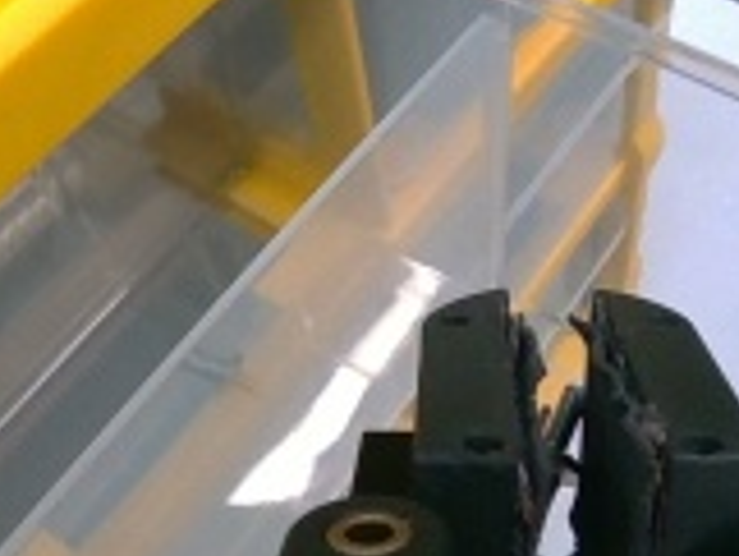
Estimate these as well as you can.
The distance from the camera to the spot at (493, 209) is 18 centimeters.
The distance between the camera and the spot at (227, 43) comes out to 20 centimeters.
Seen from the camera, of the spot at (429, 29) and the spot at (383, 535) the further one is the spot at (429, 29).
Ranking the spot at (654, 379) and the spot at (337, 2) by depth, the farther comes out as the spot at (337, 2).
